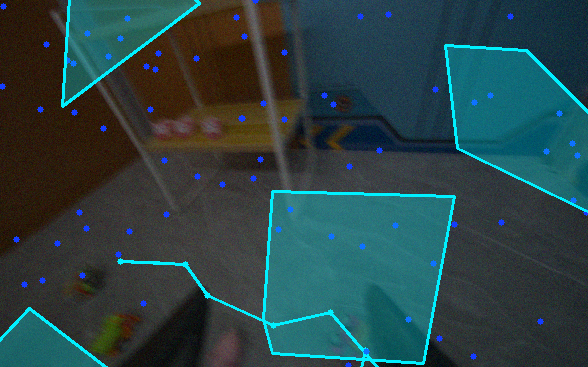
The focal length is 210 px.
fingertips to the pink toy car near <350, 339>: 20.0 cm
